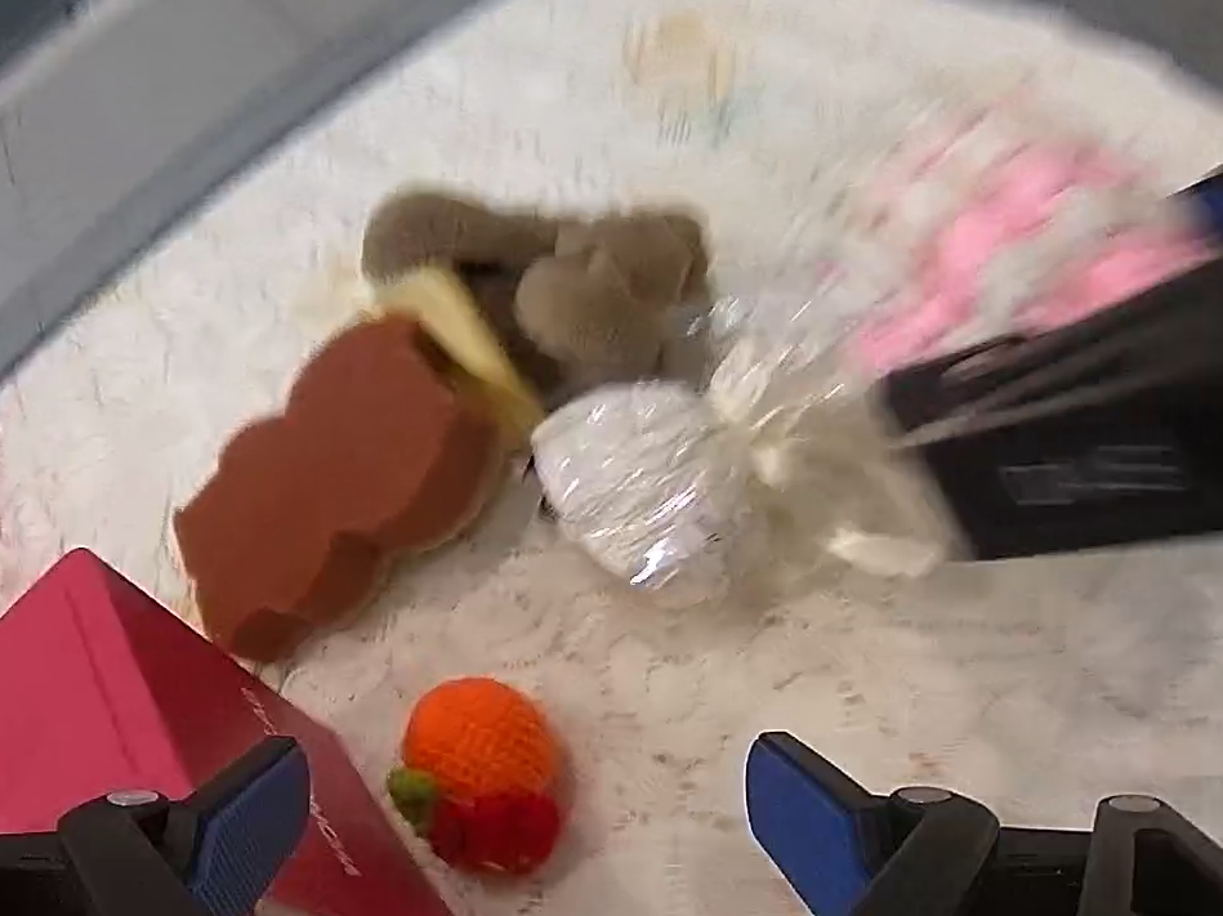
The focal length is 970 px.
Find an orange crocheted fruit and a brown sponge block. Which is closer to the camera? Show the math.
Orange crocheted fruit: at (481, 749), depth ≈ 24.1 cm
Brown sponge block: at (330, 501), depth ≈ 29.1 cm
Compare the depths: 24.1 < 29.1
Closer to the camera: orange crocheted fruit
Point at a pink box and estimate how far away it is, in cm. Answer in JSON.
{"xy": [98, 759], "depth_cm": 17.3}
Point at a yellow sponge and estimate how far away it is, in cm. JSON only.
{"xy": [465, 334], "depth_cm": 28.9}
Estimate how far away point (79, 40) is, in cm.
130.3
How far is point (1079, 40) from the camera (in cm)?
34.3
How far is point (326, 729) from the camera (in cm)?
29.4
